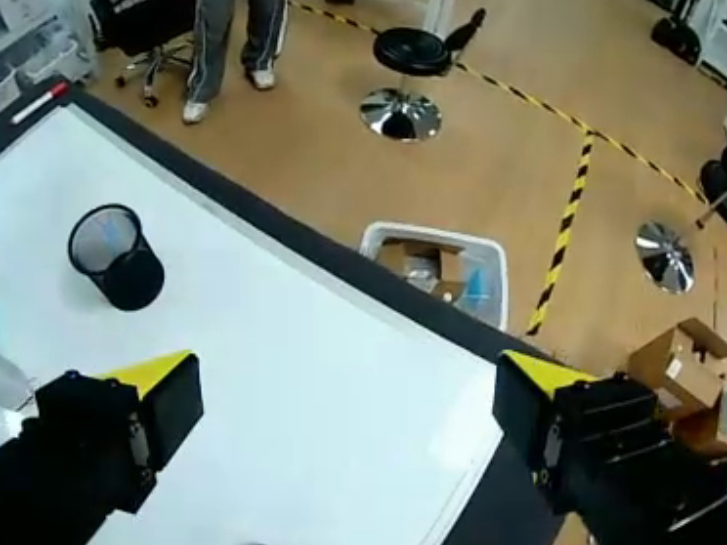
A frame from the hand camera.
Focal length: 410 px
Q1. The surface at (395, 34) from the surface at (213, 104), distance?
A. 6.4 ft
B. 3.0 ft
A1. B

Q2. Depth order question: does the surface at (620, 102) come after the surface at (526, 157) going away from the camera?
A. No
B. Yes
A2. B

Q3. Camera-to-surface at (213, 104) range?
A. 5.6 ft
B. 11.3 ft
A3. A

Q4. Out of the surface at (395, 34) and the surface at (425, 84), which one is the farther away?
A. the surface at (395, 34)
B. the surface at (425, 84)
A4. B

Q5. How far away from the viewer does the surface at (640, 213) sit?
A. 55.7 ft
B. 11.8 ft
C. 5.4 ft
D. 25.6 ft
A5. C

